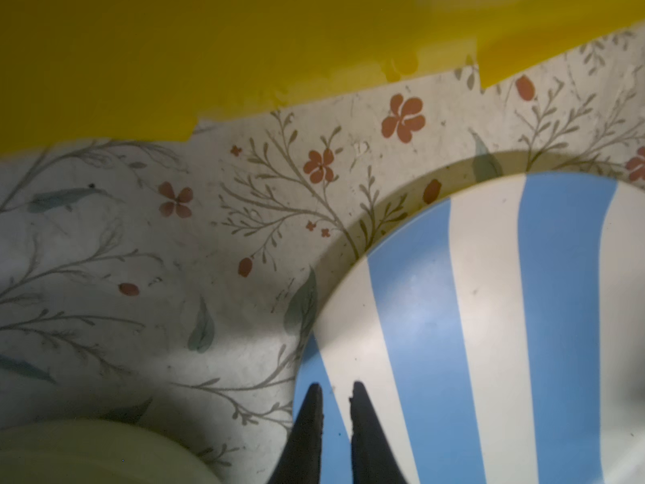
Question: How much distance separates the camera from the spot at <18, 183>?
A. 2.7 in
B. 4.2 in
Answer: B

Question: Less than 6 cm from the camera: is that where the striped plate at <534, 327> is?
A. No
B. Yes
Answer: A

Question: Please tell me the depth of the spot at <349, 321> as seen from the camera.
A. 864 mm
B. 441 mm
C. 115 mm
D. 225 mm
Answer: C

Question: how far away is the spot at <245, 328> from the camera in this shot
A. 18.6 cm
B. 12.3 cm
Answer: B

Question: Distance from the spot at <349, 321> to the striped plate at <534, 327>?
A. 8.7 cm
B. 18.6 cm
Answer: A

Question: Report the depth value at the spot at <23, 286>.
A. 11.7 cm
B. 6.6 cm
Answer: A

